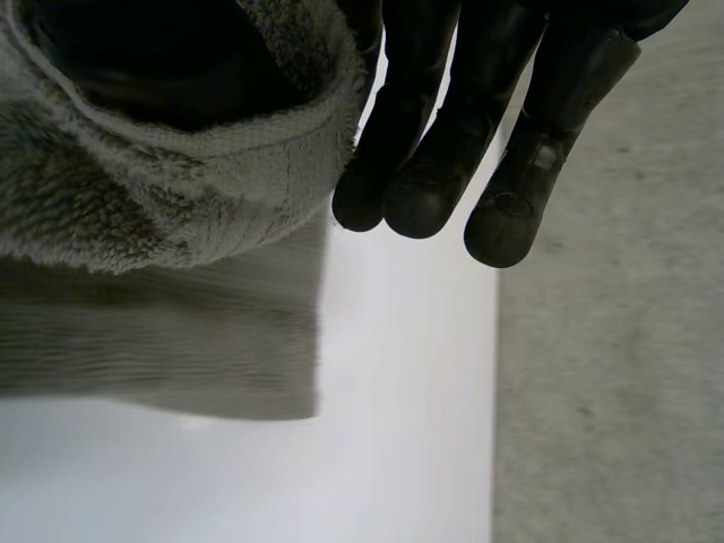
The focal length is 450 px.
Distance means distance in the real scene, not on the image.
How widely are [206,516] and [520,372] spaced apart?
0.447 meters

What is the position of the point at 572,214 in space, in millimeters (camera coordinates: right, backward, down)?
(271, -559, -67)

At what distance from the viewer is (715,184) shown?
0.477 meters

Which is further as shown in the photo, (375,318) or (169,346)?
(375,318)

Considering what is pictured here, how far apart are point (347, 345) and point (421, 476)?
165 millimetres

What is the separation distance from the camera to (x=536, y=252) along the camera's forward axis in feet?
1.897

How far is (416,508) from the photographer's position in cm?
39.1

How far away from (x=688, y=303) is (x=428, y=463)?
0.328 metres

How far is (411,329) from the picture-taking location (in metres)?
0.409

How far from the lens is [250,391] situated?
244 mm

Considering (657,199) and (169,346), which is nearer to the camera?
(169,346)

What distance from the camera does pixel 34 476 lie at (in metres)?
0.162

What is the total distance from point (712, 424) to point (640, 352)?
3.54 inches

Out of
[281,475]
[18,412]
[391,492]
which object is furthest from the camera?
[391,492]

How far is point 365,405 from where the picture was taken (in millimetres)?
335

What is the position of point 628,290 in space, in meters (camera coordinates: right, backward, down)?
(0.311, -0.509, 0.026)

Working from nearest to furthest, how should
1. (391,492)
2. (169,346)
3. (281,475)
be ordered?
1. (169,346)
2. (281,475)
3. (391,492)

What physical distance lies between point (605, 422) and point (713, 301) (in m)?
0.172

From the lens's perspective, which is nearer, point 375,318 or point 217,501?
point 217,501

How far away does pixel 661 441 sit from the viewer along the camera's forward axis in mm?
468

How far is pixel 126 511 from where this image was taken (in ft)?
0.614

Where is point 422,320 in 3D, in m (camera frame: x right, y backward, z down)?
(0.062, -0.428, 0.051)

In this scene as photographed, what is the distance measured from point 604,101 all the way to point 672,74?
7.2cm
